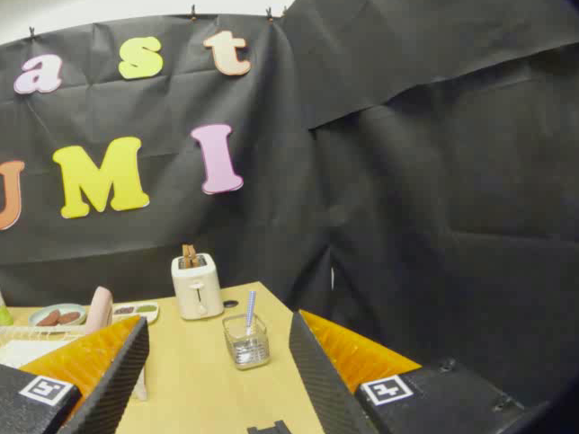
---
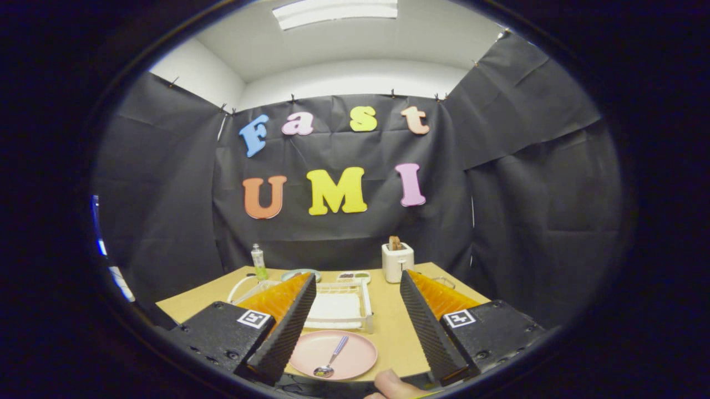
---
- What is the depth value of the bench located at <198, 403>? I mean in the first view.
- The distance from the camera to the bench located at <198, 403> is 35.9cm.
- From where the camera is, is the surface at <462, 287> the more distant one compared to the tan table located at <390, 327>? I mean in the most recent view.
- yep
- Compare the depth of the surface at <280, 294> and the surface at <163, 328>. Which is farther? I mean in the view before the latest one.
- Seen from the camera, of the surface at <280, 294> and the surface at <163, 328> the further one is the surface at <280, 294>.
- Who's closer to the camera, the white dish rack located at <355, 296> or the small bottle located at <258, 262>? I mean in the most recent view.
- When the white dish rack located at <355, 296> and the small bottle located at <258, 262> are compared by distance to the camera, the closer is the white dish rack.
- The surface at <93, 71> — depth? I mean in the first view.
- The distance between the lens and the surface at <93, 71> is 82.8cm.
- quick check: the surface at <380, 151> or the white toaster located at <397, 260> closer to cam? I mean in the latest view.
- Looking at the surface at <380, 151> and the white toaster located at <397, 260>, the camera sits closer to the white toaster located at <397, 260>.
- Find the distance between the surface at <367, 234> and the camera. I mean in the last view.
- The z-distance from the camera to the surface at <367, 234> is 104.9cm.
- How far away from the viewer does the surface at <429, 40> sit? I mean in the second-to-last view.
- Seen from the camera, the surface at <429, 40> lies at a depth of 57.3cm.
